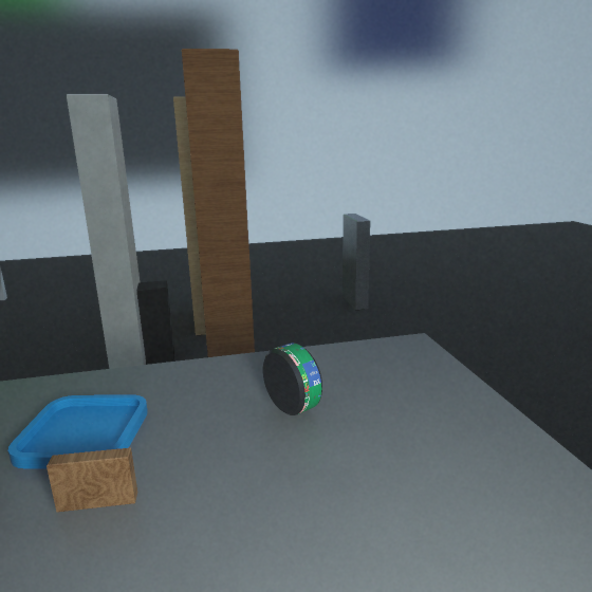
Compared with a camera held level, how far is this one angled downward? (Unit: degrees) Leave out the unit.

19

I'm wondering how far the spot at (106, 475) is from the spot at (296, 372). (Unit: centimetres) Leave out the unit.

22.5

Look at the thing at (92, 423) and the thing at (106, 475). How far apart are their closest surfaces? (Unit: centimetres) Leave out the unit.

4.7

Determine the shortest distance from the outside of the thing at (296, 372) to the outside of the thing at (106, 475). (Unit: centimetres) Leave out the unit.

19.4

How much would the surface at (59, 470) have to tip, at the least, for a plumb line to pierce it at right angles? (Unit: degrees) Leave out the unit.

90

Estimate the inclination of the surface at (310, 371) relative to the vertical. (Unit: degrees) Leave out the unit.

34

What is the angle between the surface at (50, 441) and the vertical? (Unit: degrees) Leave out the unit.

90

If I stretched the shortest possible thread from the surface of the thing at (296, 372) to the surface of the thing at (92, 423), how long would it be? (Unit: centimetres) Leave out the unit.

15.0

